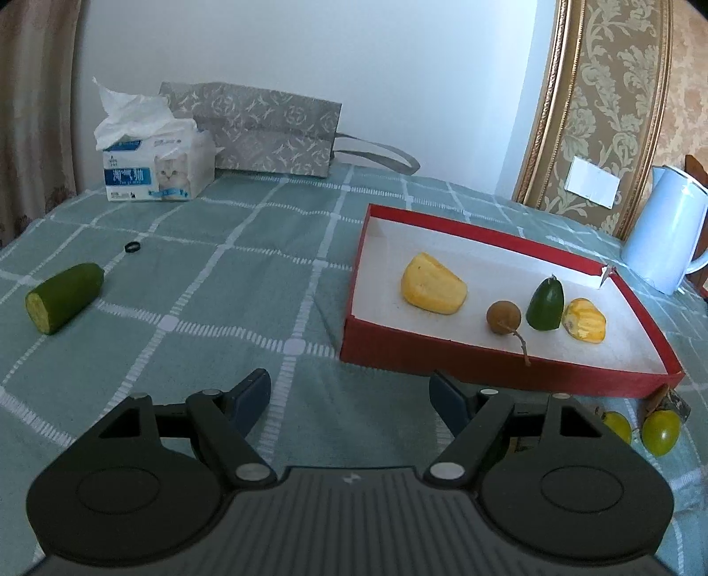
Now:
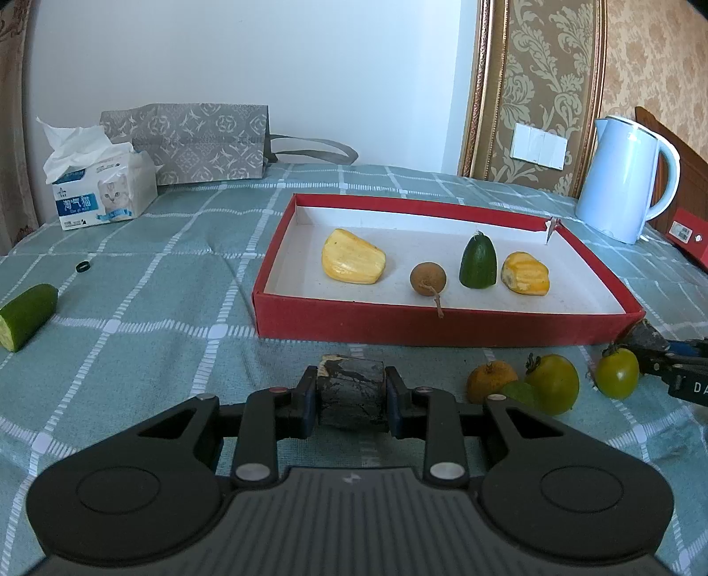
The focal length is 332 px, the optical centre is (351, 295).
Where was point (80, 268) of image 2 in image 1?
[129, 248]
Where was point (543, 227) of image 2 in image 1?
[599, 272]
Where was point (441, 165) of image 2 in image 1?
[495, 186]
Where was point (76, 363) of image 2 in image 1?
[126, 361]
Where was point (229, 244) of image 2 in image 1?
[298, 246]
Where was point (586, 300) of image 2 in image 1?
[634, 353]
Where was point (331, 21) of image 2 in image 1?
[405, 25]
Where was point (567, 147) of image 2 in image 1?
[618, 187]
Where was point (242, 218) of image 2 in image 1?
[309, 219]
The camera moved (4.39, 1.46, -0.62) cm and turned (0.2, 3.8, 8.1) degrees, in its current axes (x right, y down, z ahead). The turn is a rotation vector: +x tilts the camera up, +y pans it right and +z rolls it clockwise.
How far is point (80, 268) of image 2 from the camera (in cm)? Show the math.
Match in image 1: (129, 248)
Lens distortion: too large to triangulate
Depth ≈ 24.2 cm
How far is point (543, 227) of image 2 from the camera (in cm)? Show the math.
Match in image 1: (599, 272)
Lens distortion: too large to triangulate
Depth ≈ 35.8 cm
